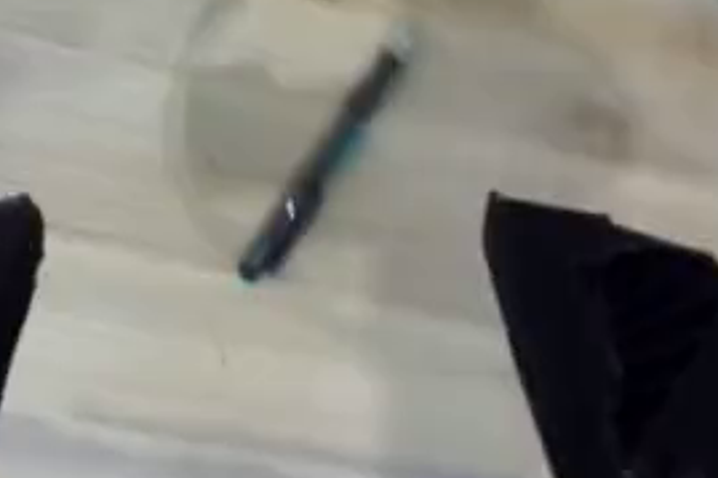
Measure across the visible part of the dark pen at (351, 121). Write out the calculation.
Actual span ≈ 14.2 cm
Opposite edges: (249, 281), (412, 27)
Span in the image = √((412 − 249)² + (281 − 27)²) = 302 px
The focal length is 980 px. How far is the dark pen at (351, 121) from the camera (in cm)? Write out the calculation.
Distance from the camera = focal length × actual span / span in the image = 980 × 14.2 / 302 = 46.1 cm
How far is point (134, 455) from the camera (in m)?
0.487
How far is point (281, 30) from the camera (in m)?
0.455
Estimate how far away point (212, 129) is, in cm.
46.2
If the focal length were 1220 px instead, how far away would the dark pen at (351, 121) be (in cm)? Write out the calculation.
Distance from the camera = focal length × actual span / span in the image = 1220 × 14.2 / 302 = 57.4 cm
